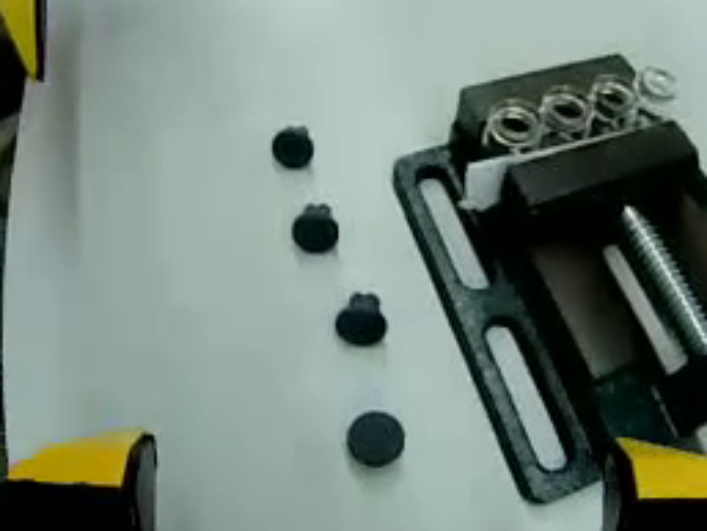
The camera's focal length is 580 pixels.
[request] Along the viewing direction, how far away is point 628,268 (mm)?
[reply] The depth is 195 mm.
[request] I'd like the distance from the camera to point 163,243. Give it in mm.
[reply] I'd estimate 242 mm.
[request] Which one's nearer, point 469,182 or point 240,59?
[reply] The nearer one is point 469,182.
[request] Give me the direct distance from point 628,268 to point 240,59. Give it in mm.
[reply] Just about 221 mm.
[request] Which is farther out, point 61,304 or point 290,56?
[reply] Point 290,56 is further.
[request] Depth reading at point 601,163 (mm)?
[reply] Depth: 196 mm.
